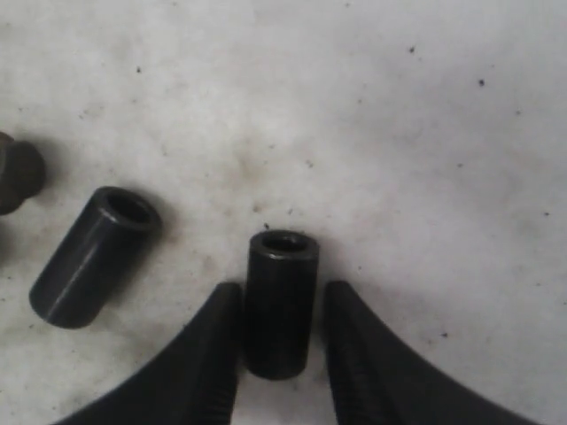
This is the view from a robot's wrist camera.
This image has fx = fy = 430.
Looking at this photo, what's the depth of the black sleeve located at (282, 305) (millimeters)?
~104 millimeters.
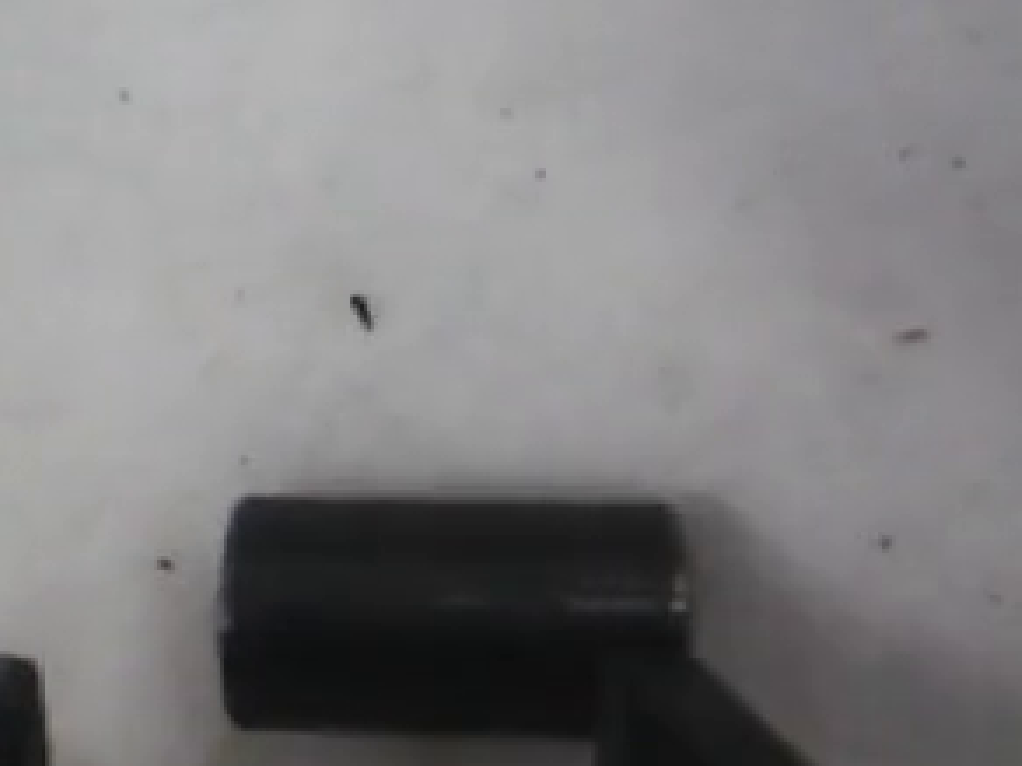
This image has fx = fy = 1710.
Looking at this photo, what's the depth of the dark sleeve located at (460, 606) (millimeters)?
~122 millimeters.
